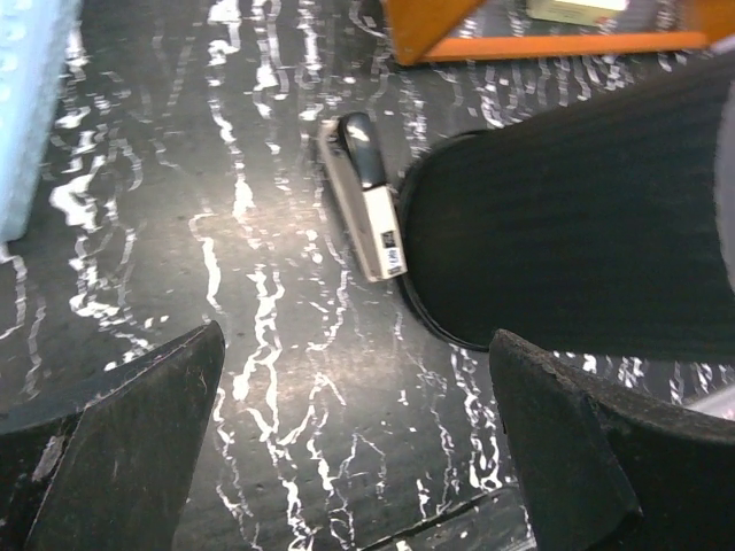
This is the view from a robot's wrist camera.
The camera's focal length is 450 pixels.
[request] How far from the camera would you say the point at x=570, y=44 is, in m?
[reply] Approx. 0.511 m.
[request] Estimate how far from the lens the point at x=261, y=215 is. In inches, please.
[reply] Approx. 15.4 in.
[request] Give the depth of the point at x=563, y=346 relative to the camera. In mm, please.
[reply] Approx. 336 mm.
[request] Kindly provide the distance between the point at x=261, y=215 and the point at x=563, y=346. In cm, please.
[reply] Approx. 26.6 cm.
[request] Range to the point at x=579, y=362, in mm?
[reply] Approx. 543 mm.
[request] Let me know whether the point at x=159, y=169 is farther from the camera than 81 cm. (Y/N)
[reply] N.
